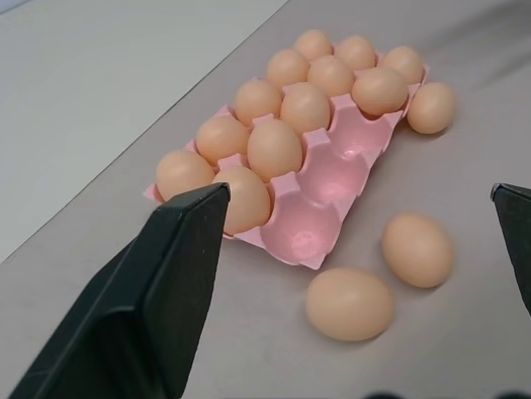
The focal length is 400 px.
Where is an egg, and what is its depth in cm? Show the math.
Position in the image: (349, 302)
Endpoints: (306, 304), (394, 304)
Size in pixels = 394 - 306 = 88 px
Real size: about 4.7 cm
Depth = focal length * real size / size in pixels = 400 * 4.7 / 88 = 21.4 cm
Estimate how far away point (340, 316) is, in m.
0.20
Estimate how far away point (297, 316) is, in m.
0.23
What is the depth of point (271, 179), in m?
0.27
